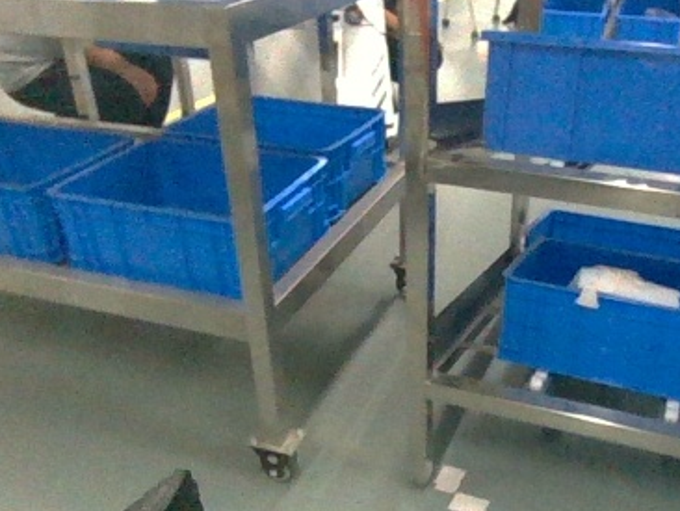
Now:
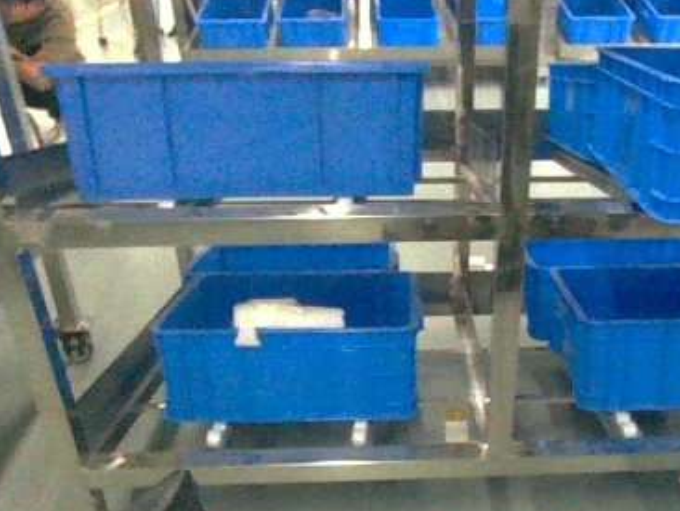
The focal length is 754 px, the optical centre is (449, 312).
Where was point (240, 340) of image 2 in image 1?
[581, 300]
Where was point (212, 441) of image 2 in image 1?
[534, 385]
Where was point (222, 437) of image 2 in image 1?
[543, 383]
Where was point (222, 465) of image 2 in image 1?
[541, 407]
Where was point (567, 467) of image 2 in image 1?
out of view
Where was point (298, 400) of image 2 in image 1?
[619, 367]
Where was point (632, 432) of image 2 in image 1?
out of view
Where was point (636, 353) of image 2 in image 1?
out of view
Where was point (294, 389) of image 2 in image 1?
[618, 356]
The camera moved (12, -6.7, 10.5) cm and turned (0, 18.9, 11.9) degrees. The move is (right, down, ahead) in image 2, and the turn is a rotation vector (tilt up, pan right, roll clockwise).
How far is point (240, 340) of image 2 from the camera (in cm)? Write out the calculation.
In image 1: (581, 300)
Lens distortion: small
Without the rotation = (581, 300) rotated by (0, -18.9, -11.9) degrees = (326, 299)
Shift in x = 326 − 240 = 86 px
Pixels from centre = 326 − 449 = -123 px
Depth = (focal length × move right − pixels from centre × move ahead) ÷ shift = (754 × 12 − (-123) × 10.5) ÷ 86 = (9048 − (-1291.5)) ÷ 86 = 10339.5 ÷ 86 = 120.2 cm
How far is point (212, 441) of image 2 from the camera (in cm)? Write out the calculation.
In image 1: (534, 385)
Lens distortion: small
Without the rotation = (534, 385) rotated by (0, -18.9, -11.9) degrees = (298, 393)
Shift in x = 298 − 212 = 86 px
Pixels from centre = 298 − 449 = -151 px
Depth = (focal length × move right − pixels from centre × move ahead) ÷ shift = (754 × 12 − (-151) × 10.5) ÷ 86 = (9048 − (-1585.5)) ÷ 86 = 10633.5 ÷ 86 = 123.6 cm
